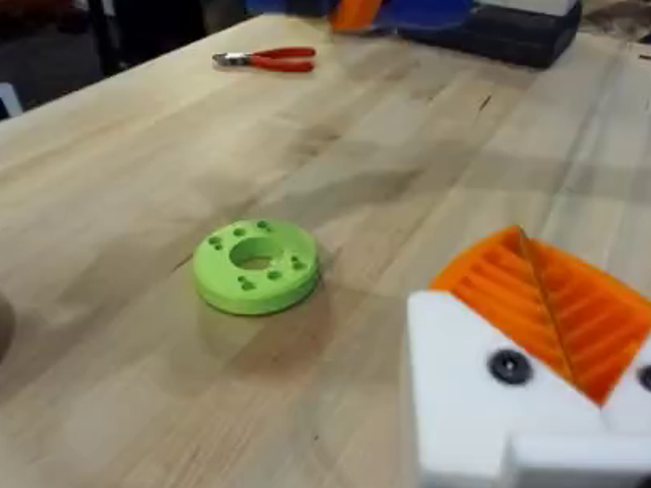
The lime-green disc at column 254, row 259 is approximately 3.3 inches in width.
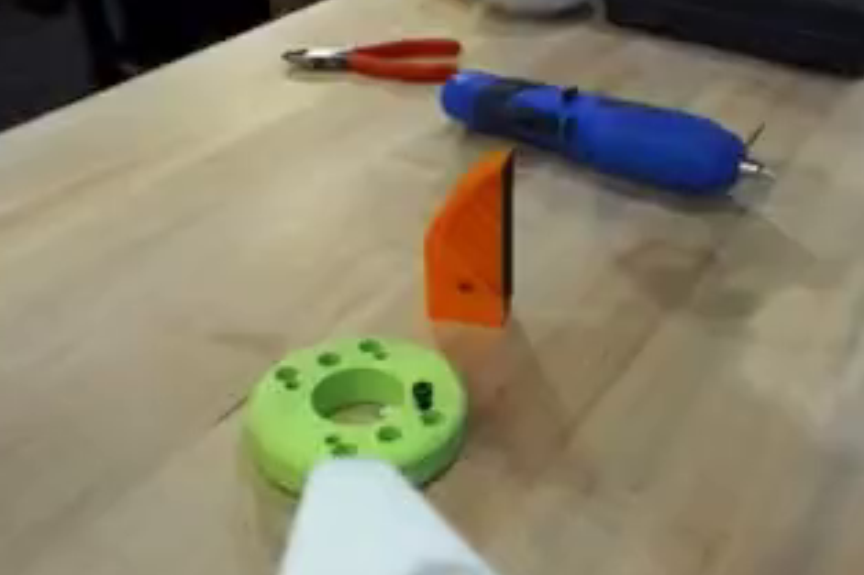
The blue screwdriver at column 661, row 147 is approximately 1.7 inches in width.
